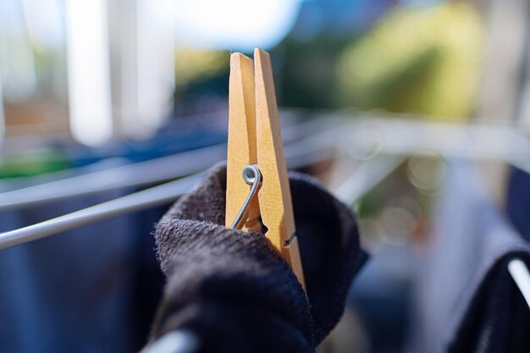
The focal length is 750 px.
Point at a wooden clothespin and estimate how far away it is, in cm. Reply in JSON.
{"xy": [259, 159], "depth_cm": 19.9}
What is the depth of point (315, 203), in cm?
23.9
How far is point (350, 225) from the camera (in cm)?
23.3
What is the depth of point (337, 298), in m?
0.225
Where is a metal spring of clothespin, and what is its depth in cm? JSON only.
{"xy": [256, 184], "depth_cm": 19.6}
